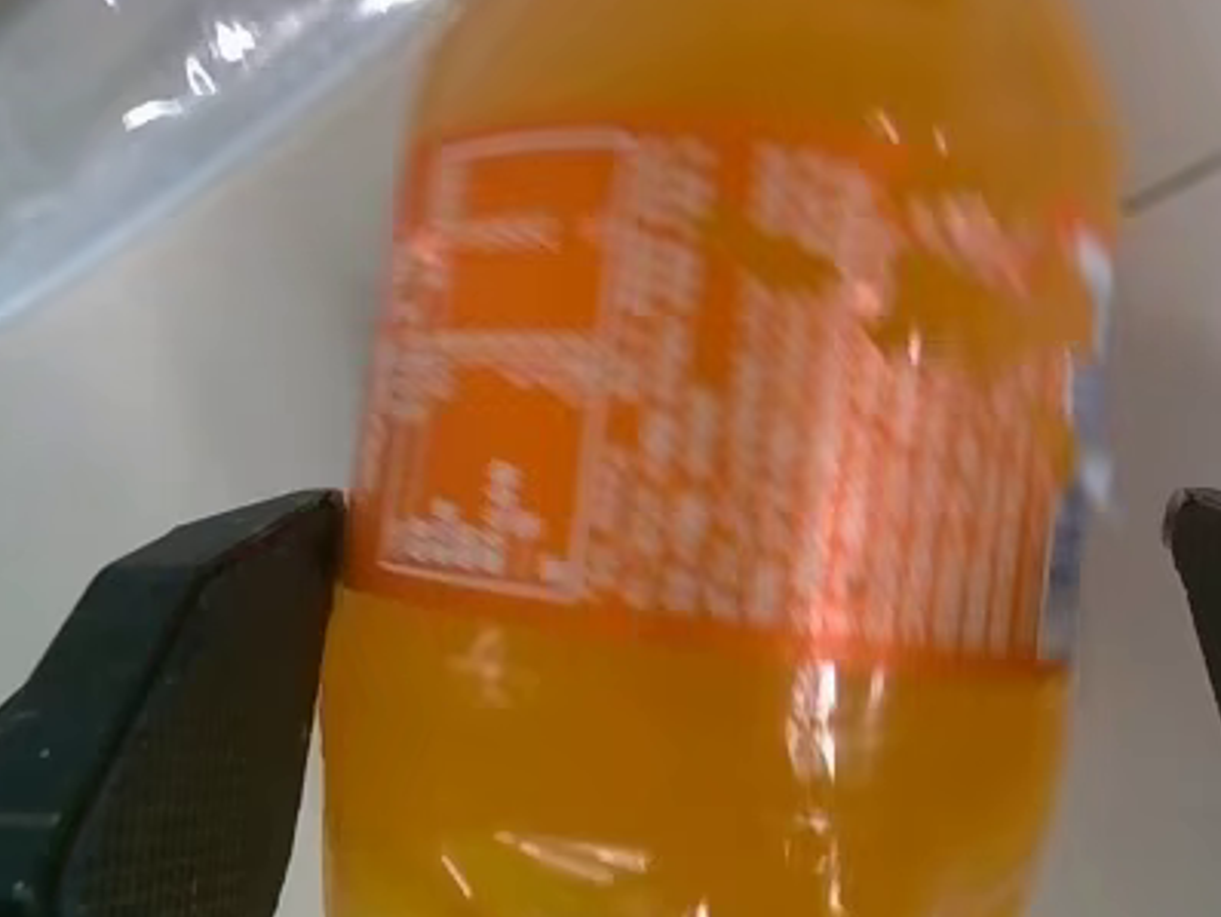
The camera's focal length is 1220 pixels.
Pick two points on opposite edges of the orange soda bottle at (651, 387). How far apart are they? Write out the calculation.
Real size ≈ 5.5 cm
Edge pixels: (376, 344), (1104, 460)
Size in pixels = √((1104 − 376)² + (460 − 344)²) = 737 px
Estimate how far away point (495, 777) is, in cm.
7.9
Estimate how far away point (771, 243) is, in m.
0.078
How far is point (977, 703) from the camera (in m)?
0.080
